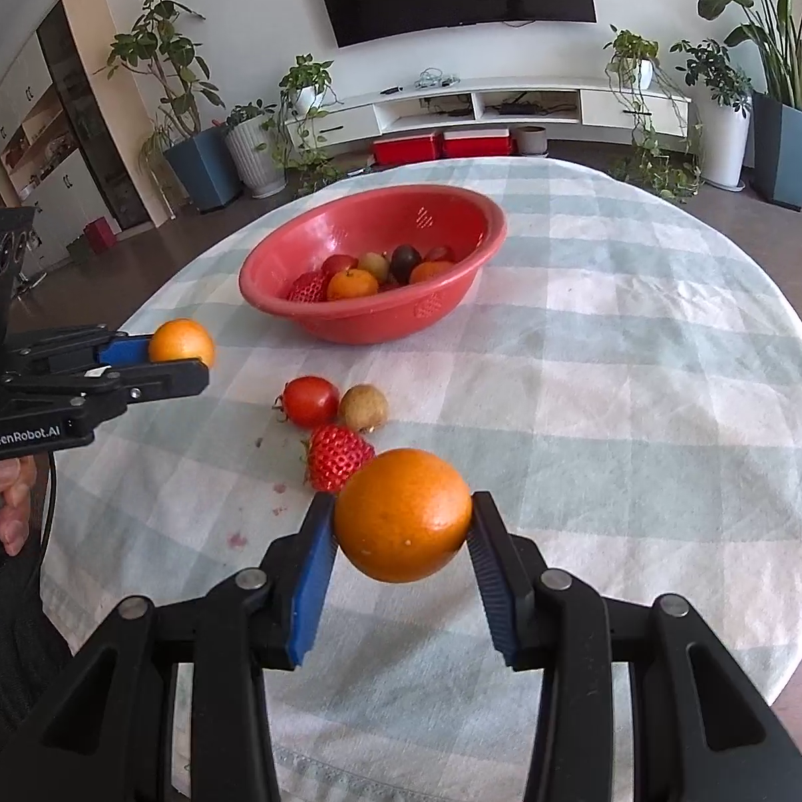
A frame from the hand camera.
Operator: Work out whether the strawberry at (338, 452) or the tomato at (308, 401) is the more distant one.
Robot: The tomato.
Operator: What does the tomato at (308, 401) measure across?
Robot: 3.4 cm.
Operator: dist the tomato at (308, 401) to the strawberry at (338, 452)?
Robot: 4.7 cm.
